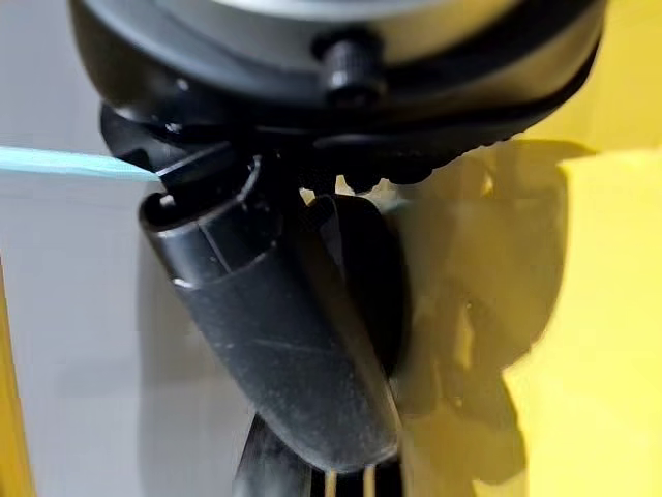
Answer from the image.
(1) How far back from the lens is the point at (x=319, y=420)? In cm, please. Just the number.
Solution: 7.3
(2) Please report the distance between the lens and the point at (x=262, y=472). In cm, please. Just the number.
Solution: 9.6
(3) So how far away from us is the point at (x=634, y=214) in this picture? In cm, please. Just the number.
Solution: 8.3
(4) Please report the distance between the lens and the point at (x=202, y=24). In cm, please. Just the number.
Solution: 4.3
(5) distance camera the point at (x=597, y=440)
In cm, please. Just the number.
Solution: 9.2
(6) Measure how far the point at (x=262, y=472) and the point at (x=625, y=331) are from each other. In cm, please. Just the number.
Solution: 11.3
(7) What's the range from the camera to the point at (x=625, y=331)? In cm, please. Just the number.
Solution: 8.5
